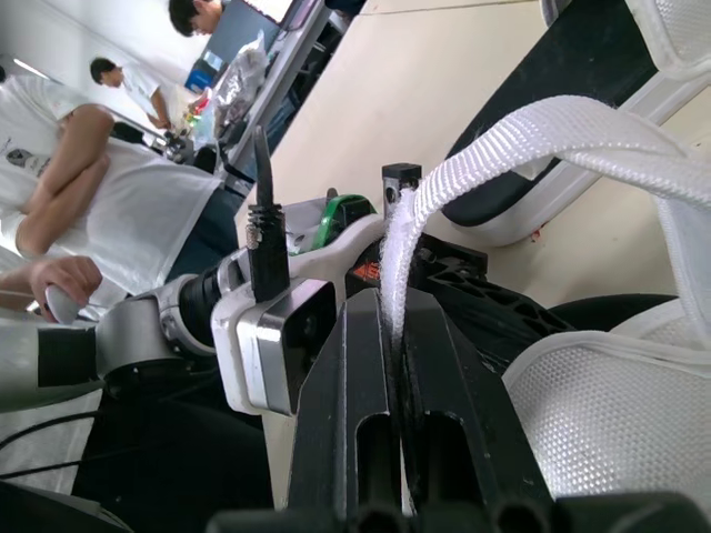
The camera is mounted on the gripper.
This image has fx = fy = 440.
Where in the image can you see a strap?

<522, 128>

